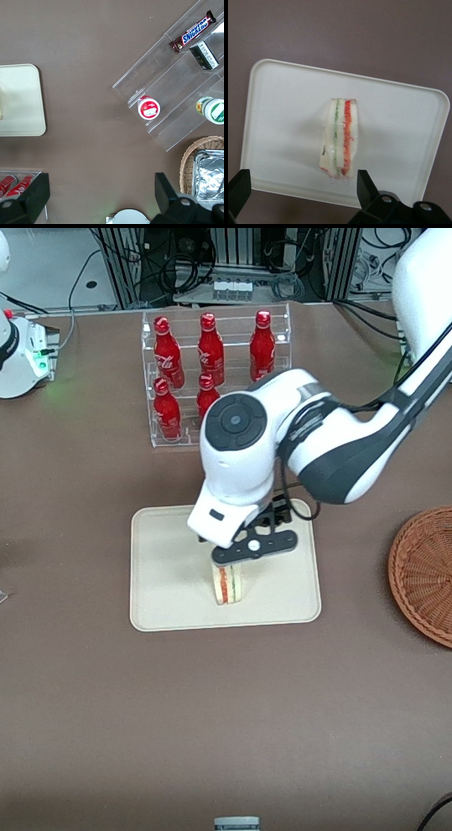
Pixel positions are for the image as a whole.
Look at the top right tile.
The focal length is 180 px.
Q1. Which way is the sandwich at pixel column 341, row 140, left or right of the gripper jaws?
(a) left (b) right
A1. b

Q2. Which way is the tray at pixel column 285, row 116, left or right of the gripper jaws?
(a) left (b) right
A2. a

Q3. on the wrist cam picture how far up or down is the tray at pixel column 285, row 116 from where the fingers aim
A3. 1.5 centimetres up

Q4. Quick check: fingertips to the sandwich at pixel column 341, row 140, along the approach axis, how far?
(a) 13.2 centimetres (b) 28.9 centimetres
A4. a

